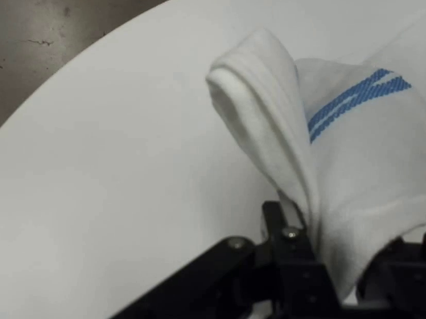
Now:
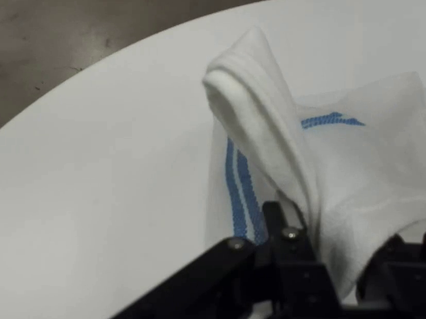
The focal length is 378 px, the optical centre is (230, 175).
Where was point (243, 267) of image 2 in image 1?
on the gripper
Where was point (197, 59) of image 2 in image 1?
[190, 34]
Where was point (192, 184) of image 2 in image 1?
[203, 153]
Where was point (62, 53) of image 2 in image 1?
[19, 27]
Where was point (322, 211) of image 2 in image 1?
moved
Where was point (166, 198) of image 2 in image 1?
[180, 168]
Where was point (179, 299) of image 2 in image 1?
on the gripper
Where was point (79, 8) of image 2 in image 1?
out of view
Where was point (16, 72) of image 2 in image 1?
out of view
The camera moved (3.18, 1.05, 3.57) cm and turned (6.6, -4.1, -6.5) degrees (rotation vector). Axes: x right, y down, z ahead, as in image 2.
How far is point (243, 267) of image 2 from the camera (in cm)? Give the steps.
Match in image 1: it moves with the camera, so can't triangulate
Estimated depth ≈ 11.2 cm
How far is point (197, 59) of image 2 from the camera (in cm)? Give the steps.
Match in image 1: (190, 34)
Lens distortion: small
Without the rotation = (190, 34) rotated by (-6.6, 4.1, 6.5) degrees = (231, 80)
Disparity in x = 231 - 197 = 34 px
Pixels from centre = 231 - 230 = 1 px
Depth = (focal length · move right - pixels from centre · move ahead) / disparity = (378 · 3.18 - 1 · 3.57) / 34 = (1202.04 - 3.57) / 34 = 1198.47 / 34 = 35.2 cm
